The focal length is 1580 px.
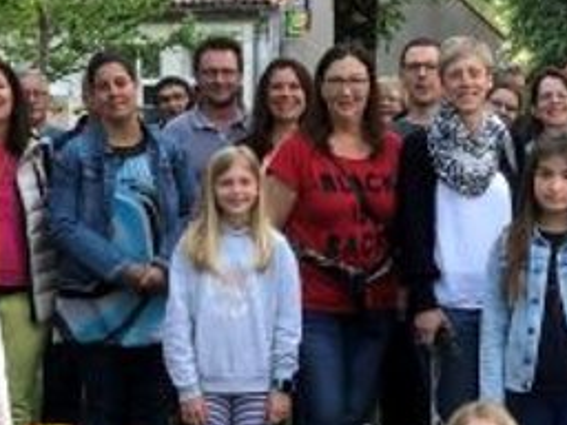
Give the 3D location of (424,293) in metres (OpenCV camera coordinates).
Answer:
(0.53, 0.31, 6.00)

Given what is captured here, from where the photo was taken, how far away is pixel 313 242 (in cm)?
612

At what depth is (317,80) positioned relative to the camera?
6.26m

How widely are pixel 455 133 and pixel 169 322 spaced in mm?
1290

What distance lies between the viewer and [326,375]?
614cm

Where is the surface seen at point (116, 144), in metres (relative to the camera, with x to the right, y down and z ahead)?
(-0.65, -0.26, 6.39)

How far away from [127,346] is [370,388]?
97cm

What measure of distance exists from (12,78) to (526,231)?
2.11m

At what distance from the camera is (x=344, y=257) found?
610 centimetres

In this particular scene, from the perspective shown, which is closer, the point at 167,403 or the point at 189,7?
the point at 167,403

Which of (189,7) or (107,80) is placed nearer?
(107,80)

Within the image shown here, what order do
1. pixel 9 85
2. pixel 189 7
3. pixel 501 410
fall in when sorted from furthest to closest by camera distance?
1. pixel 189 7
2. pixel 9 85
3. pixel 501 410

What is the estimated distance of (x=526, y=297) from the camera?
17.8ft

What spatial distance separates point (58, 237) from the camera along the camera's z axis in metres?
6.19

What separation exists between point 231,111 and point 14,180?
4.16 ft

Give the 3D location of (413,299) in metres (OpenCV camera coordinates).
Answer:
(0.50, 0.33, 6.05)

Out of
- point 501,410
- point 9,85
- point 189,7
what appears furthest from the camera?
point 189,7

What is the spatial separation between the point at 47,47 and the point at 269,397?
2651 cm

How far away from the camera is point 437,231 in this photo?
602 centimetres

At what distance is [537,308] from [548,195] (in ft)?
1.29

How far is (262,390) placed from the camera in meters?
5.95

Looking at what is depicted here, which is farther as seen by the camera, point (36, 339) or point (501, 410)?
point (36, 339)

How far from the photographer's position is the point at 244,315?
5846 mm
